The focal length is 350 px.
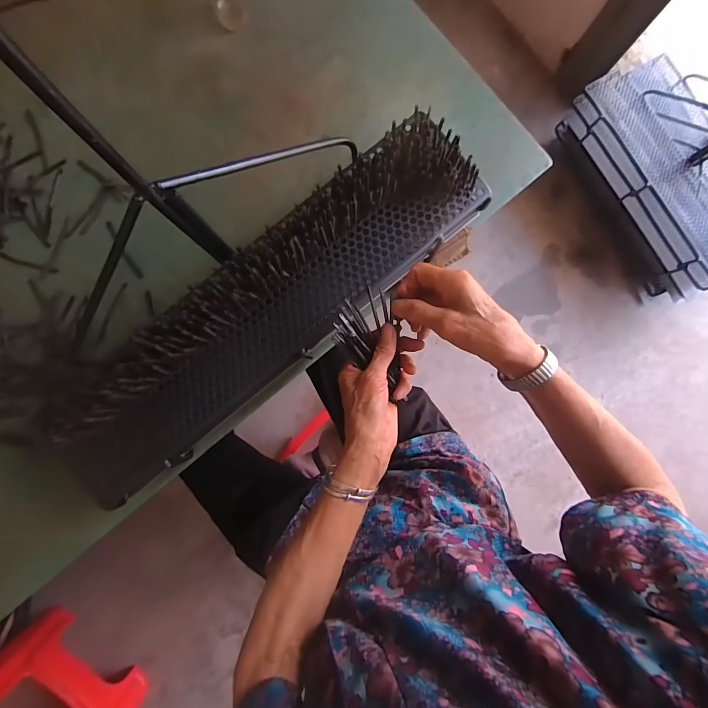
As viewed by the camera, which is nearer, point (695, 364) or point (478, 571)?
point (478, 571)

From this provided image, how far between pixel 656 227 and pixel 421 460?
997mm

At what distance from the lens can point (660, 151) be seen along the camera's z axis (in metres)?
1.00

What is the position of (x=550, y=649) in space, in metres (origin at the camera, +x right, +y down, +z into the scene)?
(0.121, 0.182, 0.214)

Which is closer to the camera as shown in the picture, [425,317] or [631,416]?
[425,317]

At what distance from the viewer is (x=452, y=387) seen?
3.709 feet

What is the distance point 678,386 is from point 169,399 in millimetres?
1427

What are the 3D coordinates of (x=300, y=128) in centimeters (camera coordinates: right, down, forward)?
(-8.1, -34.1, 52.5)

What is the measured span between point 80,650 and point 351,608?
47.95 inches

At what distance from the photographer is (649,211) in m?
0.95

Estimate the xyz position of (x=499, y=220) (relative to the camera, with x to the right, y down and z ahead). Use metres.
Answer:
(0.473, -0.434, 1.131)

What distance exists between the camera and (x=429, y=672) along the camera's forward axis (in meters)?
0.24

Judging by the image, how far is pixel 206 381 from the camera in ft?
1.38

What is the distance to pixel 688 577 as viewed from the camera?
0.734 feet

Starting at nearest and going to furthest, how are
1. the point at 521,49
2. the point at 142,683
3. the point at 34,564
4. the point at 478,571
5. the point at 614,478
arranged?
the point at 478,571 < the point at 614,478 < the point at 34,564 < the point at 142,683 < the point at 521,49

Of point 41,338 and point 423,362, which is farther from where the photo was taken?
point 423,362

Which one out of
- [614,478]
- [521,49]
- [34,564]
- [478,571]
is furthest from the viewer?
[521,49]

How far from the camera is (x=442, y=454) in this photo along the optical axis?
0.50m

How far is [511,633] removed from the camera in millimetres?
232

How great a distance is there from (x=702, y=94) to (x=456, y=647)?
1.56 m

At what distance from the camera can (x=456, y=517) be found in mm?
413

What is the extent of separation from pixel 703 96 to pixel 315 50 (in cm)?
120.3

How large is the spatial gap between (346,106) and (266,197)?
0.613 feet
